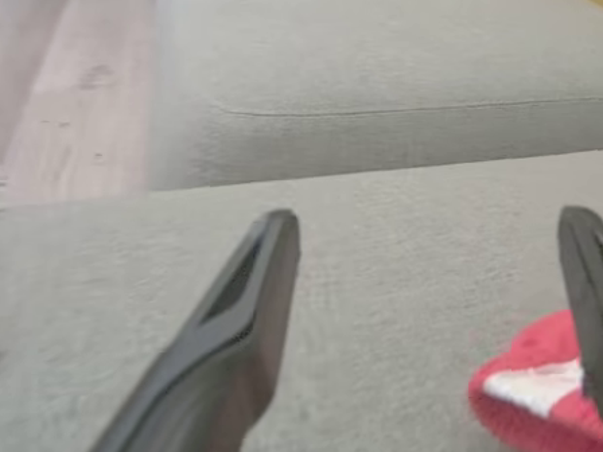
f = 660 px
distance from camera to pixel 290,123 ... 51.9cm.
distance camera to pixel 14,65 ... 150.9cm.
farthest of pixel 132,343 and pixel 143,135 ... Pixel 143,135.
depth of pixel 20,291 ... 26.7cm.
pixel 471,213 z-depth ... 30.9cm.
